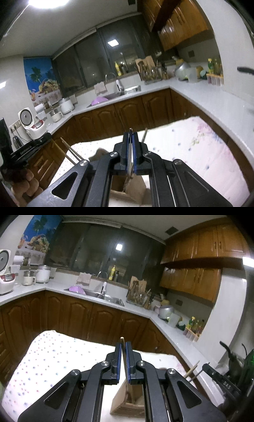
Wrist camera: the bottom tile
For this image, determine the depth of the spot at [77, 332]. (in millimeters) 1196 millimeters
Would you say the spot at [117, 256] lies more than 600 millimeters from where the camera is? Yes
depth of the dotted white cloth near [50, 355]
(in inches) 11.3 inches
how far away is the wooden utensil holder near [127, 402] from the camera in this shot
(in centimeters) 14.7 centimeters
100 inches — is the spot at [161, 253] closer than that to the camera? Yes
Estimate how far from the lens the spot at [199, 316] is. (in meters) 0.978 meters
